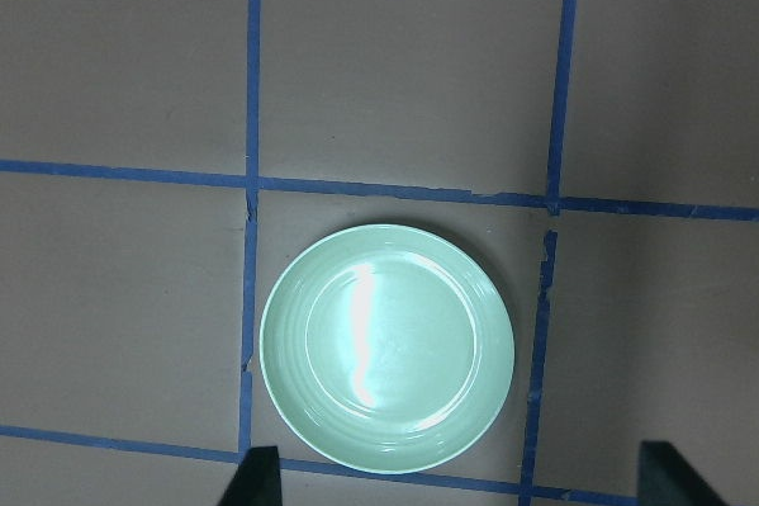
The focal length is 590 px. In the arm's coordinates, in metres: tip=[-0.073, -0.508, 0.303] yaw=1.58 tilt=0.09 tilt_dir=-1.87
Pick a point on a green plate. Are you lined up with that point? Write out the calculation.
Green plate: pixel (385, 348)
Going straight down, the gripper lands at: (462, 284)
Gap right in the image ≈ -0.064 m
Gap up in the image ≈ -0.052 m
Image right, in the arm's axes = (cos(yaw), sin(yaw)) = (cos(1.58), sin(1.58)) = (-0.009, 1.000)
Image up, in the arm's axes = (-sin(yaw), cos(yaw)) = (-1.000, -0.009)
Move = gap right × image right + gap up × image up = -0.064 × (-0.009, 1.000) + (-0.052) × (-1.000, -0.009) = (0.053, -0.064) m
Goal = tip + move = (-0.073, -0.508) + (0.053, -0.064) = (-0.020, -0.572) m
Distance to move = √(0.053² + (-0.064)²) = 0.083 m
Lined up (within 0.02 m)? 0.083 ≥ 0.02, so no
